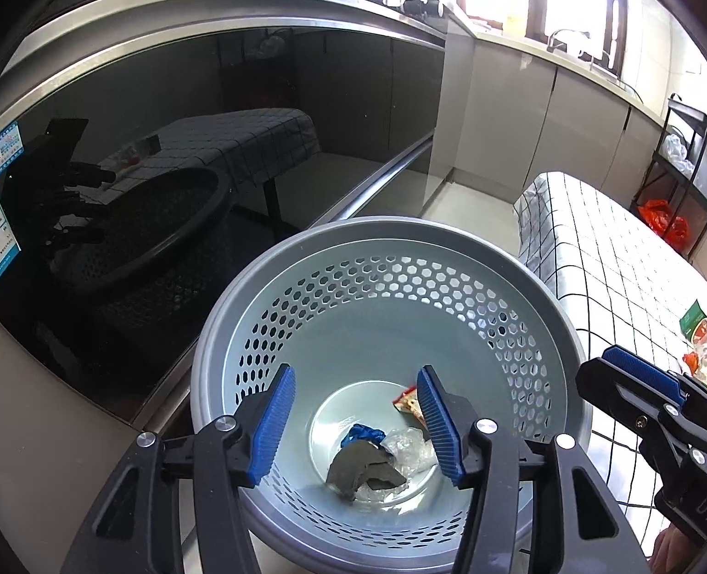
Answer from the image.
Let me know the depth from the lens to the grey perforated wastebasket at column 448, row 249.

24.3 cm from the camera.

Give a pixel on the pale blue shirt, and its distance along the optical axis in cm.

I'd need a view that shows the pale blue shirt, and this one doesn't.

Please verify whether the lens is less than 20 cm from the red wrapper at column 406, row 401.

Nope

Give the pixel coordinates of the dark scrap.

column 363, row 472

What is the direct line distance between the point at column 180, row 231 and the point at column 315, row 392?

Straight line: 24.8 cm.

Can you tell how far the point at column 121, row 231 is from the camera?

Close to 14.2 cm.

